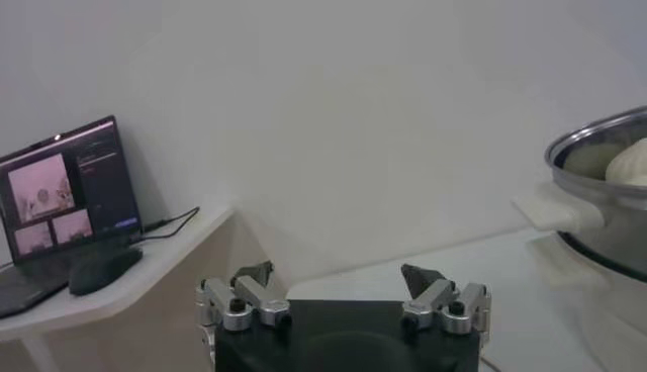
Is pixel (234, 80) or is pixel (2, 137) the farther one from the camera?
pixel (2, 137)
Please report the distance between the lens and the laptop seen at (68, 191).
689 mm
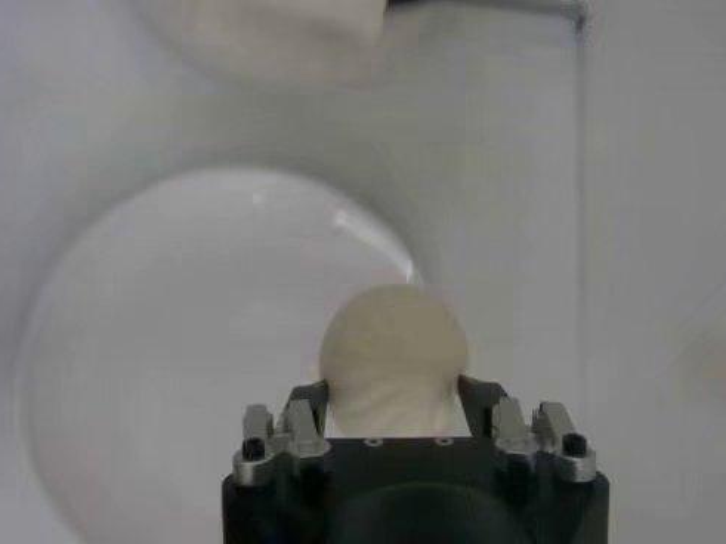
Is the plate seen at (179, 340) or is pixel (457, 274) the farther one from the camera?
pixel (457, 274)
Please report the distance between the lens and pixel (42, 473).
325 mm
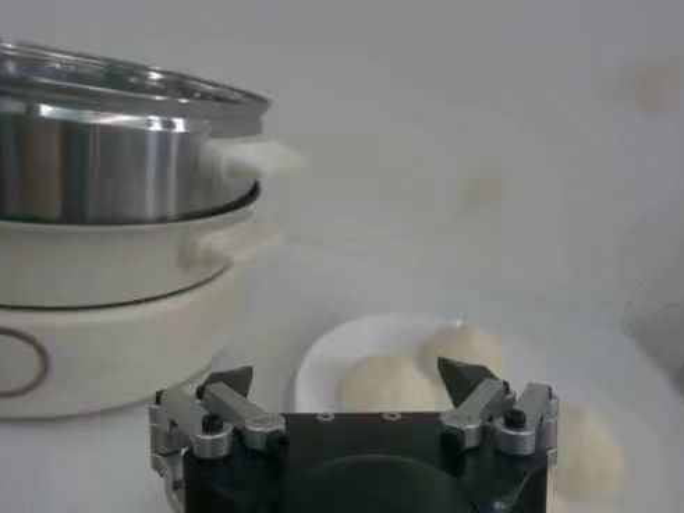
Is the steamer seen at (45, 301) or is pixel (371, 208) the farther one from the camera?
pixel (371, 208)
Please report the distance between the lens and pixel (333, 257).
697 mm
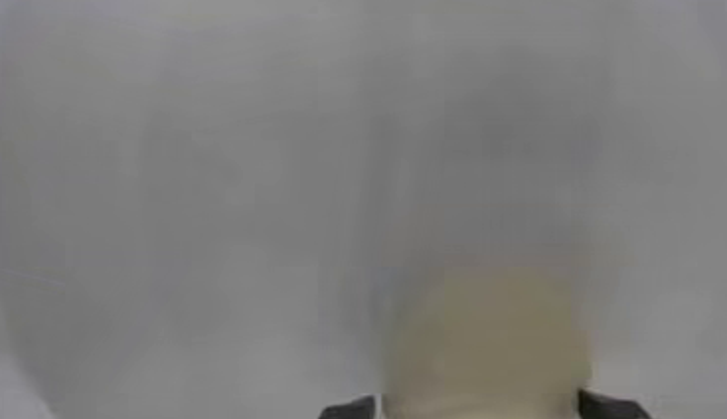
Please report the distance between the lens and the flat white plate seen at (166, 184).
228 mm
